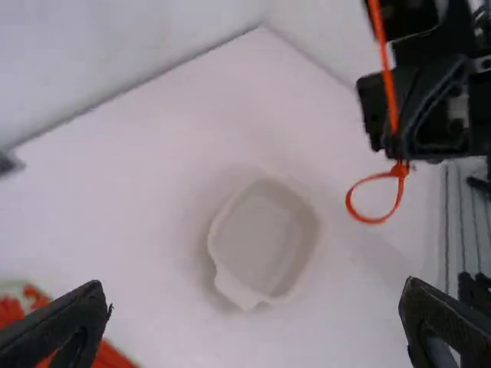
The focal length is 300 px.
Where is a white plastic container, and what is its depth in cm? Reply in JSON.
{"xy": [263, 234], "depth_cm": 46.0}
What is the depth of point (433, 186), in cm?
76.2
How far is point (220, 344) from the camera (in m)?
0.349
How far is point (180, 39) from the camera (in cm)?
58.5
